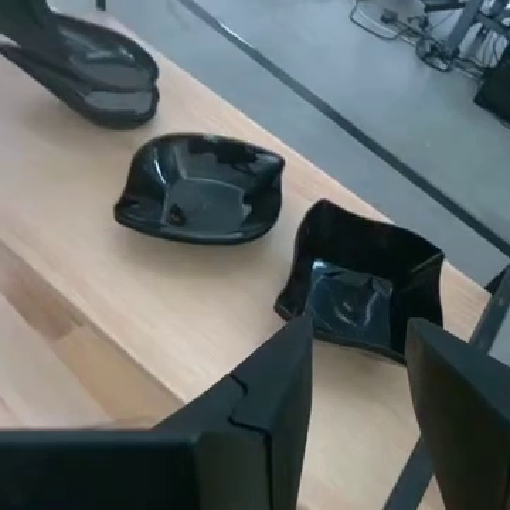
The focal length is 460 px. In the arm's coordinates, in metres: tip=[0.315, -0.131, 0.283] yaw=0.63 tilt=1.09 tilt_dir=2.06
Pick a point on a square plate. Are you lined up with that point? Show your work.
Square plate: pixel (360, 281)
Where the gripper would land if it went straight down: (263, 487)
Error right in the picture ≈ 0.040 m
Error up in the picture ≈ 0.099 m
Picture right, in the arm's axes = (cos(yaw), sin(yaw)) = (cos(0.63), sin(0.63)) = (0.808, 0.589)
Picture up, in the arm's axes = (-sin(yaw), cos(yaw)) = (-0.589, 0.808)
Move = error right * picture right + error up * picture up = 0.040 * (0.808, 0.589) + 0.099 * (-0.589, 0.808) = (-0.026, 0.104) m
New position = tip + move = (0.315, -0.131) + (-0.026, 0.104) = (0.289, -0.027) m
Distance to move = sqrt((-0.026)^2 + 0.104^2) = 0.107 m
Lined up (within 0.02 m)? 0.107 >= 0.02, so no
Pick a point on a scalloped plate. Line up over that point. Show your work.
Scalloped plate: pixel (203, 187)
Where the gripper would land if it went straight down: (263, 487)
Error right in the picture ≈ -0.054 m
Error up in the picture ≈ 0.155 m
Picture right, in the arm's axes = (cos(yaw), sin(yaw)) = (cos(0.63), sin(0.63)) = (0.808, 0.589)
Picture up, in the arm's axes = (-sin(yaw), cos(yaw)) = (-0.589, 0.808)
Move = error right * picture right + error up * picture up = -0.054 * (0.808, 0.589) + 0.155 * (-0.589, 0.808) = (-0.135, 0.093) m
New position = tip + move = (0.315, -0.131) + (-0.135, 0.093) = (0.180, -0.038) m
Distance to move = sqrt((-0.135)^2 + 0.093^2) = 0.164 m
Lined up to begin with (within 0.02 m)? 0.164 >= 0.02, so no
